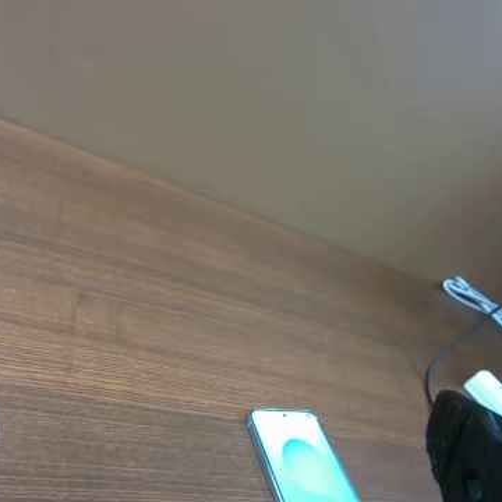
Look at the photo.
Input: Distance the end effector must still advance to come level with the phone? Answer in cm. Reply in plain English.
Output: About 14.7 cm, forward only.
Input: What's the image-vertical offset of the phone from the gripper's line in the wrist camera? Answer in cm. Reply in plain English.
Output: 21.5 cm down in the tool frame.
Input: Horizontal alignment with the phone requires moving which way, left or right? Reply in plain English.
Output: Pretty sure it's right.
